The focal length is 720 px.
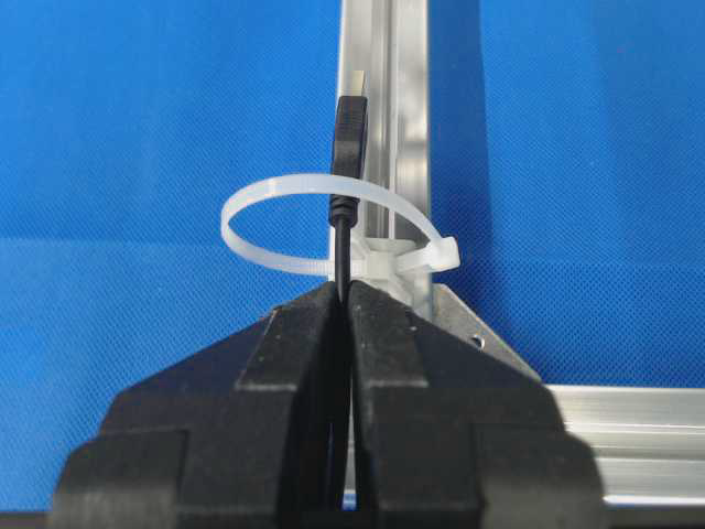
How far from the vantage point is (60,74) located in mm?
277

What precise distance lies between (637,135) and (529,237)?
0.06 metres

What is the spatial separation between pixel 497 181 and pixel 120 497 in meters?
0.21

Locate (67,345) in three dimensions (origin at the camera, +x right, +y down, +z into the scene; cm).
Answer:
(-8.9, 2.2, 22.7)

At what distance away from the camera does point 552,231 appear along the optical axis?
0.24m

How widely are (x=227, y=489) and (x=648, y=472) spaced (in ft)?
0.48

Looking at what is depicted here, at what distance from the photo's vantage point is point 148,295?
0.23 m

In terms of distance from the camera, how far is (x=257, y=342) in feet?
0.34

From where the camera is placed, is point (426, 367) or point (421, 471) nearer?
point (421, 471)

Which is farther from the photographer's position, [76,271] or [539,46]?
[539,46]

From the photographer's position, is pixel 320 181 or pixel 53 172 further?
pixel 53 172

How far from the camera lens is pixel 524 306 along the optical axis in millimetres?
228

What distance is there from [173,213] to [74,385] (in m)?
0.07

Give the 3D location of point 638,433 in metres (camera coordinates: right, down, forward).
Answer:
(0.075, 0.041, 0.184)

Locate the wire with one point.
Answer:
[345, 236]

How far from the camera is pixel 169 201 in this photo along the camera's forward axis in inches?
9.83

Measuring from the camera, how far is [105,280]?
0.777ft

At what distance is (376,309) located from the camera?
12.6 centimetres
